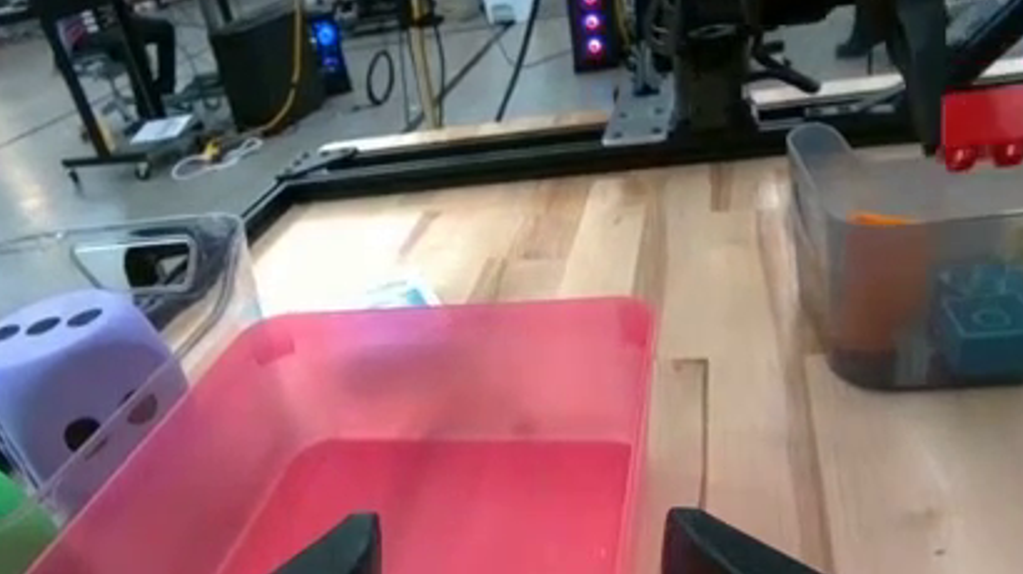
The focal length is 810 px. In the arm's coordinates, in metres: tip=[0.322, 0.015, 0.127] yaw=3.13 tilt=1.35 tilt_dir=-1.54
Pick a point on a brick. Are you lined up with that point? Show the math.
Brick: at (996, 121)
Going straight down, the gripper lands: below the image
Offset right in the image ≈ 0.185 m
Offset up in the image ≈ 0.222 m
Image right, in the arm's axes = (cos(yaw), sin(yaw)) = (cos(3.13), sin(3.13)) = (-1.000, 0.012)
Image up, in the arm's axes = (-sin(yaw), cos(yaw)) = (-0.012, -1.000)
Move = offset right × image right + offset up × image up = 0.185 × (-1.000, 0.012) + 0.222 × (-0.012, -1.000) = (-0.188, -0.220) m
New position = tip + move = (0.322, 0.015) + (-0.188, -0.220) = (0.134, -0.205) m
Distance to move = √((-0.188)² + (-0.220)²) = 0.289 m
Lined up (within 0.02 m)? 0.289 ≥ 0.02, so no
